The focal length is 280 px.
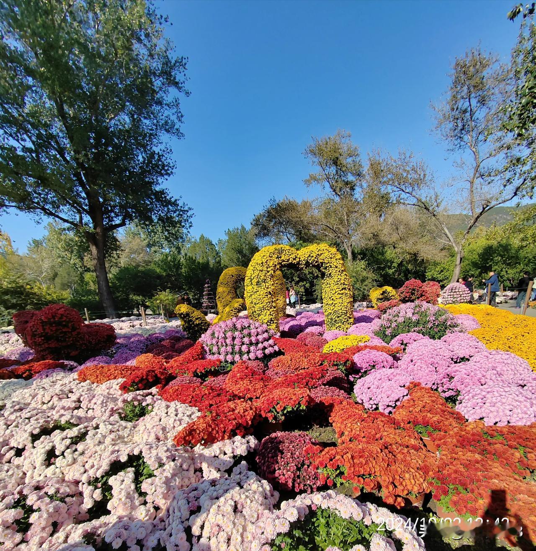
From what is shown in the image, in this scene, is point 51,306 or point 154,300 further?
point 154,300

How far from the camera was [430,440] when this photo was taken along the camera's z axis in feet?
8.62

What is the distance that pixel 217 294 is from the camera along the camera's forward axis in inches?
415

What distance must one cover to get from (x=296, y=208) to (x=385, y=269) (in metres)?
8.55

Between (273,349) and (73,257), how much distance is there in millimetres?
23293

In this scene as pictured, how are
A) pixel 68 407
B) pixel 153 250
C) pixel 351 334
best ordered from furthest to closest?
pixel 153 250 → pixel 351 334 → pixel 68 407

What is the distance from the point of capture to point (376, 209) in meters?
20.1

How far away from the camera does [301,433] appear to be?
9.24 ft

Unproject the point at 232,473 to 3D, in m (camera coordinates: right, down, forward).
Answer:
(-0.29, 1.61, 2.25)

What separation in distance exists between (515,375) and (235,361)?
4030mm

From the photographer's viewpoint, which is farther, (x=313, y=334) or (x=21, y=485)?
(x=313, y=334)

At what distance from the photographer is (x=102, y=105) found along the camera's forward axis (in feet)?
45.5

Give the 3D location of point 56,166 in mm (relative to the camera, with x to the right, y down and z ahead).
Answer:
(-9520, -4915, 12430)

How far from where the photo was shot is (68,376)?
15.2 feet

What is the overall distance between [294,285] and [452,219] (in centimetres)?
1514

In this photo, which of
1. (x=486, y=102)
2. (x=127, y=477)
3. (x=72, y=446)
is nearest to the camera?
(x=127, y=477)

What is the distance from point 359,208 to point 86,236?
18009 mm

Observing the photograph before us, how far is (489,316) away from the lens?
21.6 ft

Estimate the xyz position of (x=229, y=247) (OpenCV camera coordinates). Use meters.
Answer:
(-3.46, -2.57, 24.94)

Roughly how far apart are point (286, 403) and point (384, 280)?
21493 millimetres

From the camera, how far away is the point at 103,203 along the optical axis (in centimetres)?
1541

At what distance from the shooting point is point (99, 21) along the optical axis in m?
13.2
